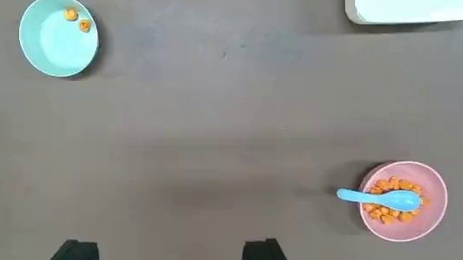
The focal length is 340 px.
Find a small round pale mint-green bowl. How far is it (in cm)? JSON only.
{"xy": [53, 41], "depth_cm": 54.5}
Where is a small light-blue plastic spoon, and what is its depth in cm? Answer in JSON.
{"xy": [375, 198], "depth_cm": 53.0}
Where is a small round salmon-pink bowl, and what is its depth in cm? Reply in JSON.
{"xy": [428, 211], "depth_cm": 55.1}
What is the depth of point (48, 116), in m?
0.574
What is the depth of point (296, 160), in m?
0.580
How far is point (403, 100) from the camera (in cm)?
55.7
